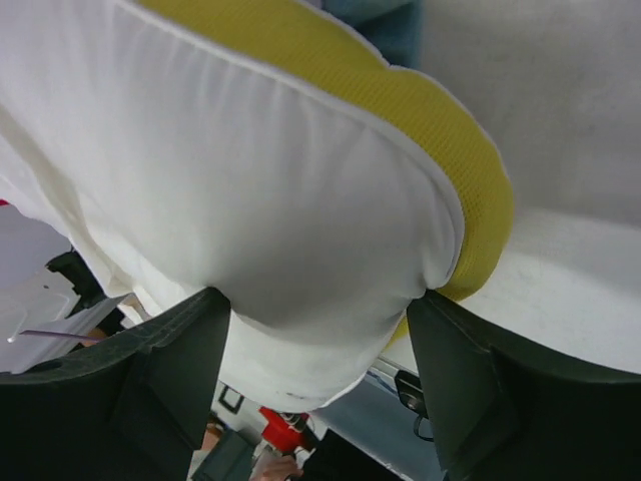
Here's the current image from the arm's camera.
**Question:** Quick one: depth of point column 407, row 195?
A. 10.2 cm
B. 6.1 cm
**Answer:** A. 10.2 cm

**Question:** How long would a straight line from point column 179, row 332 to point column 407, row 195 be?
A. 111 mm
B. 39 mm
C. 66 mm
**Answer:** C. 66 mm

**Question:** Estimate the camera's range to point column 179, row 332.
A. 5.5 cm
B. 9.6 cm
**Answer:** B. 9.6 cm

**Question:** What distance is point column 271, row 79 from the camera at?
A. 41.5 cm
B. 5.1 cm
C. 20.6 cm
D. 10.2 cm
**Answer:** D. 10.2 cm

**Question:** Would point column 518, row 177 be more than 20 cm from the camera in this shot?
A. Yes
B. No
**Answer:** B. No

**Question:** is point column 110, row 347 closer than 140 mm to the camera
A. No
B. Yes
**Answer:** B. Yes

